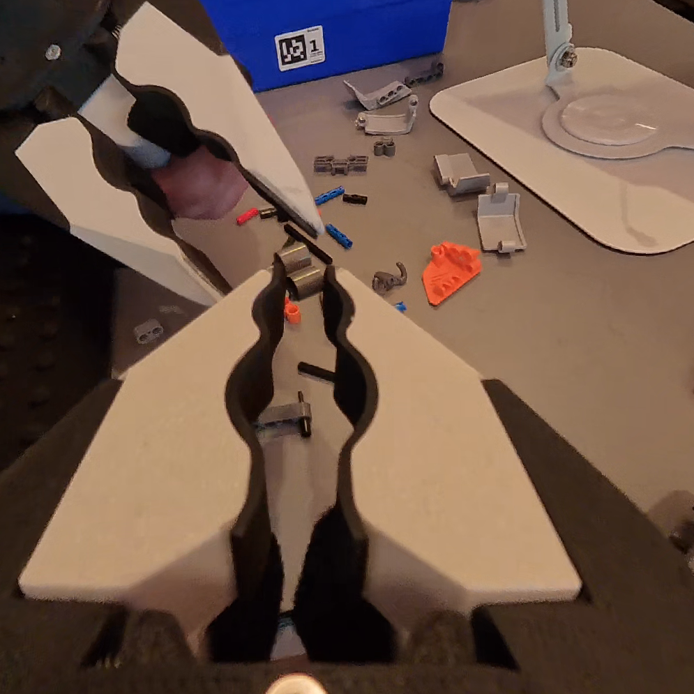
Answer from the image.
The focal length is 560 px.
Input: Not the pixel distance, the real one: how far is point (455, 542) from point (24, 194), in inches? Format: JSON
Output: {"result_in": 7.1}
Input: depth of point (649, 562)
I need it in inches. Format: JSON
Output: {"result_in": 2.8}
Input: Work out how far point (502, 213) is from point (153, 383). I need it in inches. Format: JSON
Output: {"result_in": 11.9}
Input: Guess how far point (455, 542) is from the lens. I need it in inches. Format: JSON
Output: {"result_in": 2.8}
Input: Determine whether point (219, 690) is positioned farther from the camera than point (153, 383). Format: JSON
Output: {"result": false}
Input: What's the range from the camera to point (328, 379), in inches? Format: JSON
Output: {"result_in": 11.0}
Input: How far is it from point (649, 562) over to point (219, 690), in inches? Format: JSON
Output: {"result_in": 2.0}
